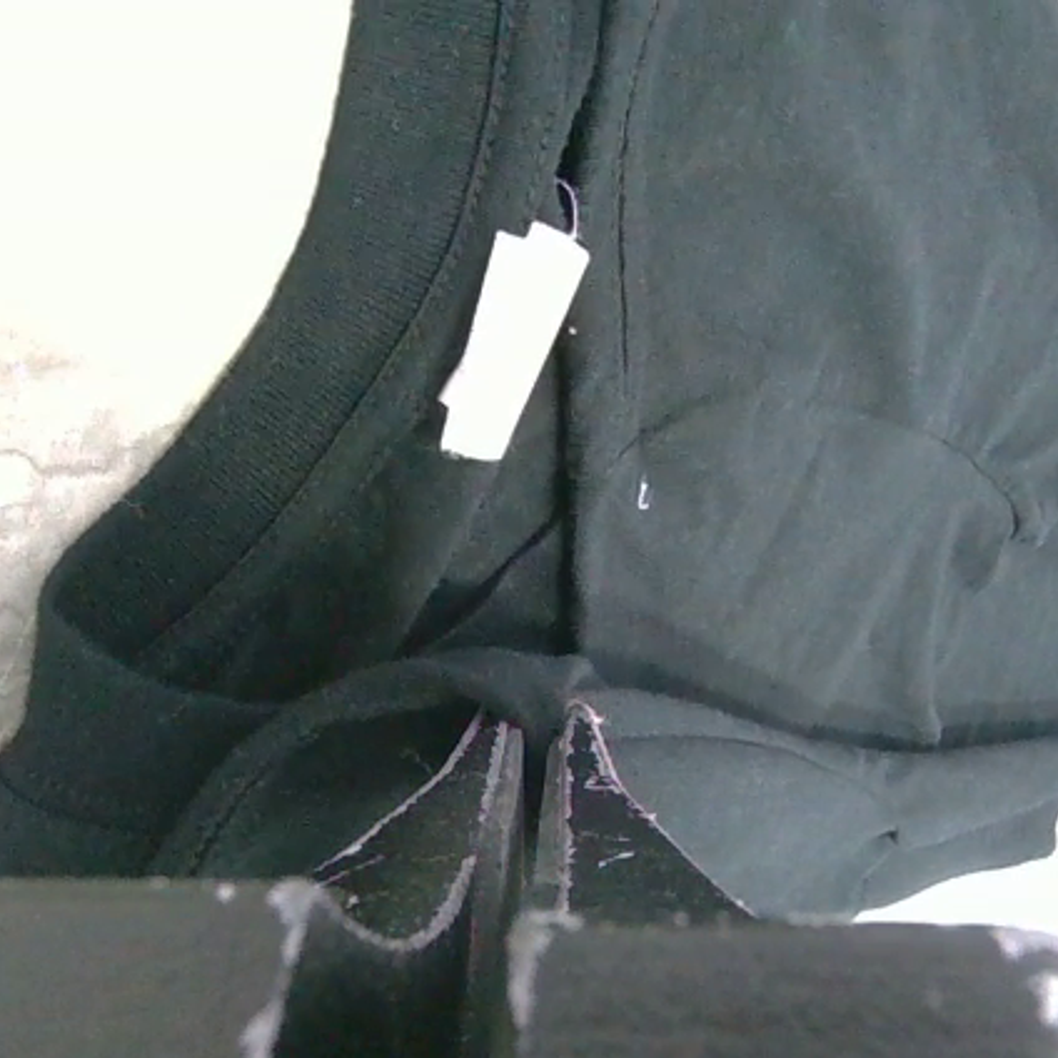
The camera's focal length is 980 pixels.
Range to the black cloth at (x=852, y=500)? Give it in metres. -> approx. 0.265 metres
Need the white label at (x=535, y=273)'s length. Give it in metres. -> approx. 0.036 metres
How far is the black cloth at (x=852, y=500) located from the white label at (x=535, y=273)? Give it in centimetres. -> approx. 14.8 centimetres
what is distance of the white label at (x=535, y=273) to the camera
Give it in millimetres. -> approx. 143 millimetres
